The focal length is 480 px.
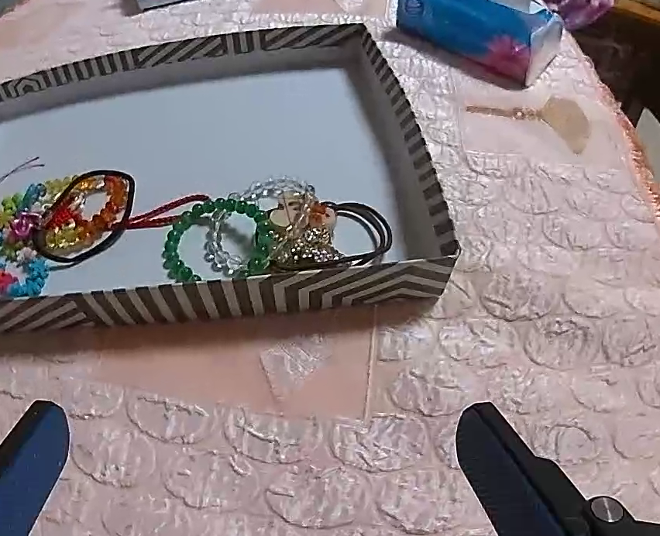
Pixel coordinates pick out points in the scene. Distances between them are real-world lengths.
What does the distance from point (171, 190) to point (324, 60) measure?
175 millimetres

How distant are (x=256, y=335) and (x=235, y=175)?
0.112m

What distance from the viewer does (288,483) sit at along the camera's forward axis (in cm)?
18.8

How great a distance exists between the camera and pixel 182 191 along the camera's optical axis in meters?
0.281

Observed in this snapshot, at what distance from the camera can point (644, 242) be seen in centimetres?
26.6

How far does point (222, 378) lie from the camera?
21.4 centimetres

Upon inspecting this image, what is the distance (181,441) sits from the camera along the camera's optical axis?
19.6cm

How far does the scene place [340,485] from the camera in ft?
0.617

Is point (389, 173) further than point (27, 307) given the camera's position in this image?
Yes

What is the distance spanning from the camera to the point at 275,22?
0.418m

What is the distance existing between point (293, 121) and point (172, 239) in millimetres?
123

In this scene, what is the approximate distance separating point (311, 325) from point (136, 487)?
0.113 metres

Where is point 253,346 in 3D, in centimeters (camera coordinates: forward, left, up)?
(22.4, 3.6, -3.8)

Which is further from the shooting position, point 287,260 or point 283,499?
point 287,260

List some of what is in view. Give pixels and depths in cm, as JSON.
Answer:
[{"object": "striped tray", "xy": [173, 308], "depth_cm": 21.9}]

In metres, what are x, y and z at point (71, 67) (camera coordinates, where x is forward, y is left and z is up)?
(0.324, 0.205, 0.167)

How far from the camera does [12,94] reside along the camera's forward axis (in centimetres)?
32.4

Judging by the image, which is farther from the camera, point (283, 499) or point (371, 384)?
point (371, 384)
